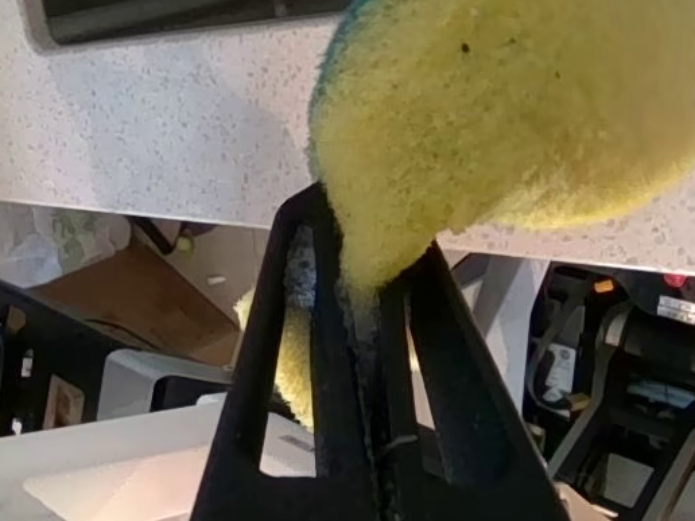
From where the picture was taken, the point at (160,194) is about 48.5 cm away.
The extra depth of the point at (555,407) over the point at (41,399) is 51.4 cm.
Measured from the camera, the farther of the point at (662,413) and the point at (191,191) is the point at (662,413).
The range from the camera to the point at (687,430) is 99.1 cm.
